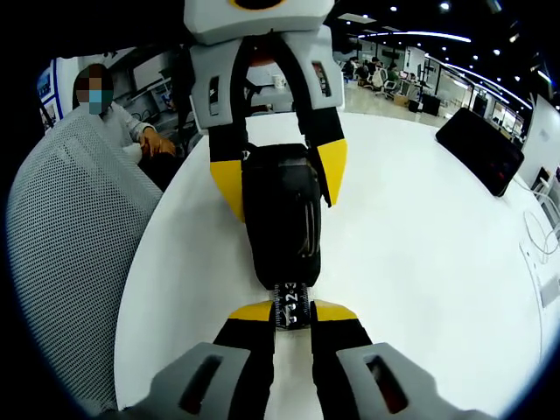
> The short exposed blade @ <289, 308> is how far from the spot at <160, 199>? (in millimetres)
224 mm
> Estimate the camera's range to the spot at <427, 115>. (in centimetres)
301 cm
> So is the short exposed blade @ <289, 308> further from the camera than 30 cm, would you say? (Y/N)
N
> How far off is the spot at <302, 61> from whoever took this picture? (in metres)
0.09 m
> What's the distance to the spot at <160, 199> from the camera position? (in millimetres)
218 mm
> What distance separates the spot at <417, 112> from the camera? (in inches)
119 in
